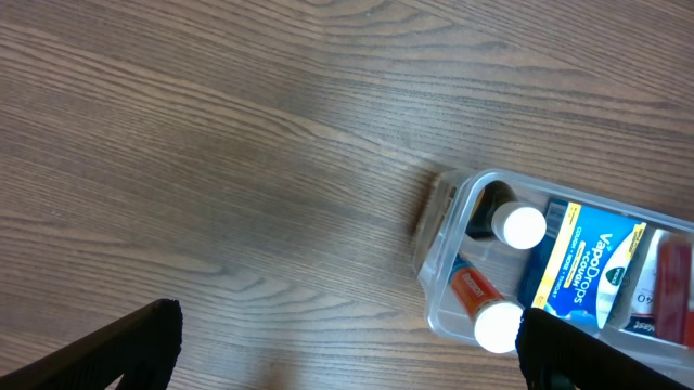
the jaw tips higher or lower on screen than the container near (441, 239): Lower.
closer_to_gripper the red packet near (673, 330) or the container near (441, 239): The container.
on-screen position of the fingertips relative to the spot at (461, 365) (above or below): Above.
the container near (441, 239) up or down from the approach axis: Down.
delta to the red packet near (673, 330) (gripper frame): Right by 31.2 centimetres, then down by 19.2 centimetres, then forward by 17.4 centimetres.
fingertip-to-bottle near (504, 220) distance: 17.7 centimetres.
